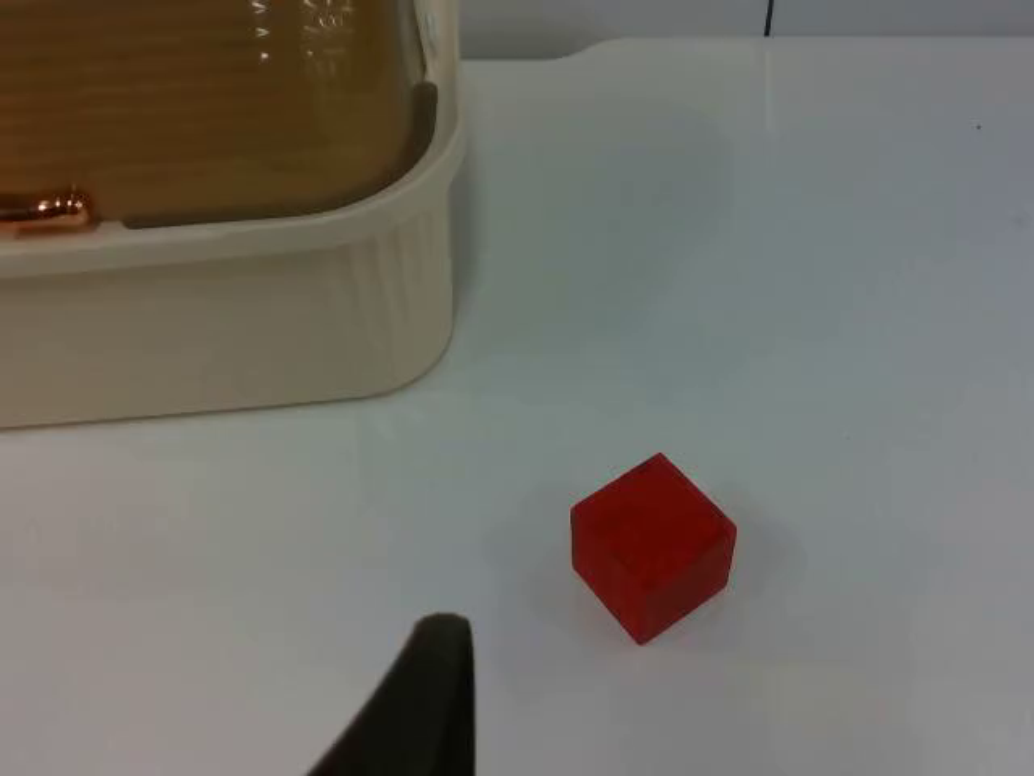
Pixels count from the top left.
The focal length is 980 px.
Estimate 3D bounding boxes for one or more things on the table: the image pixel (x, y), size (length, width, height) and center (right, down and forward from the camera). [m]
red cube: [653, 548]; [0.051, 0.049, 0.052]; [0.056, 0.072, 0.413] m

